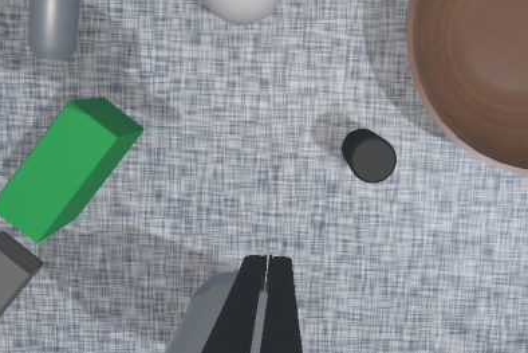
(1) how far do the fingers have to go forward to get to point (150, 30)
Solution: About 12.6 centimeters
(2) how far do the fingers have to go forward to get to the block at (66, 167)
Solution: About 8.7 centimeters
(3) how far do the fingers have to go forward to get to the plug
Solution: About 10.4 centimeters
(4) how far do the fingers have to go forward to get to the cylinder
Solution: About 8.7 centimeters
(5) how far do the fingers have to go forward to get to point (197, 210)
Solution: About 12.9 centimeters
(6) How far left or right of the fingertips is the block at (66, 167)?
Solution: Left: 10.4 centimeters
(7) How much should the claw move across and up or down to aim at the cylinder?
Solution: Right: 4.5 centimeters / up: 1.9 centimeters
